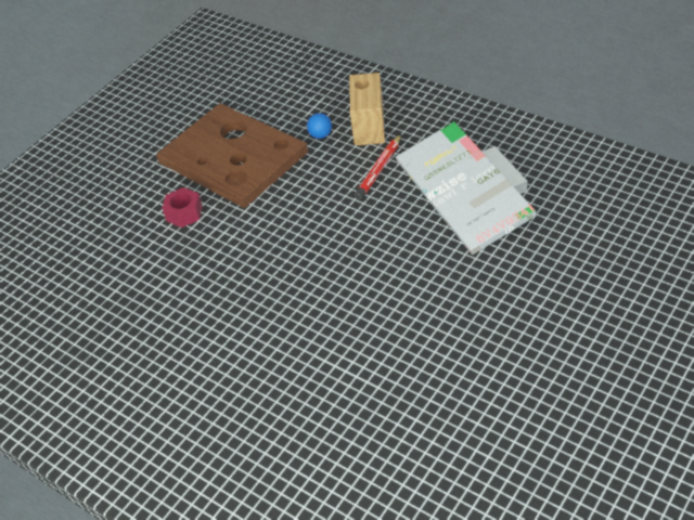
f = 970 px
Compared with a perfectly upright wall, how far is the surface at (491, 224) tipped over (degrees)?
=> 77
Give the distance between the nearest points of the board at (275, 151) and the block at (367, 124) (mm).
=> 56
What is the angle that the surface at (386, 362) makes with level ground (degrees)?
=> 0
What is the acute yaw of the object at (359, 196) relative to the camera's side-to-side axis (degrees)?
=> 63
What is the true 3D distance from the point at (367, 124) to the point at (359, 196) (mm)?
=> 99
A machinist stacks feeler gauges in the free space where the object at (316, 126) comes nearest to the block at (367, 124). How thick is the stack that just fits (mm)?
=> 26
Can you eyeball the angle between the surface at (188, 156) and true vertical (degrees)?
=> 90
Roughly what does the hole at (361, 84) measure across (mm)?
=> 18
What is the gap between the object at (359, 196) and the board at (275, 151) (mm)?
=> 88
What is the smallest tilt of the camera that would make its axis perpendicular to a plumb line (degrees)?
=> 48
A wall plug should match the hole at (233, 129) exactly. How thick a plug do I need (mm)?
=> 33
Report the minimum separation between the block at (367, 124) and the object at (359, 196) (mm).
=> 10
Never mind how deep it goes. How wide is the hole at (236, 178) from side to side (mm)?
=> 26
